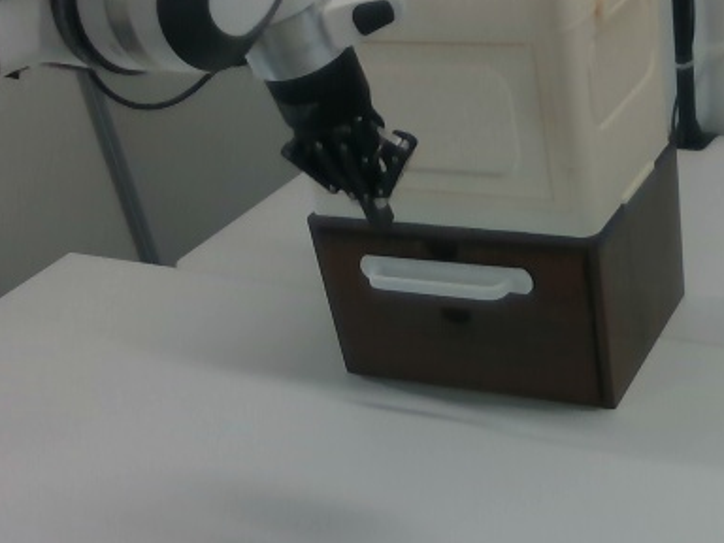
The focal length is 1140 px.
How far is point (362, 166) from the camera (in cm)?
96.8
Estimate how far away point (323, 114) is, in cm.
90.6
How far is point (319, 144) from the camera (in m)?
0.956
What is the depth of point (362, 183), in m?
0.986
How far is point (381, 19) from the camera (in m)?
0.880
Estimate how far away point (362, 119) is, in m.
0.929
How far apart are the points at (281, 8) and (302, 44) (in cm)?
3.2
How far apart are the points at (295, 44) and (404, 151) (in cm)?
13.0
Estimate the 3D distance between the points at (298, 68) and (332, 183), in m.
0.148
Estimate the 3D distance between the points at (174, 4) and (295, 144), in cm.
25.8
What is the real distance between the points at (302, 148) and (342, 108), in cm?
9.6
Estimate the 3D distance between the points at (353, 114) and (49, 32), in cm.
23.2
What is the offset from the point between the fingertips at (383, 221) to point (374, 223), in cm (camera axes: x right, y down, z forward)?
-0.7, 0.3, -1.0
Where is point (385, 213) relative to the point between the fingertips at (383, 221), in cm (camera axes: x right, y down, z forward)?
0.4, -0.4, -2.0
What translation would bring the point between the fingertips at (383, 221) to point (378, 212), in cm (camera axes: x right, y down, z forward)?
-0.2, -0.5, -2.1
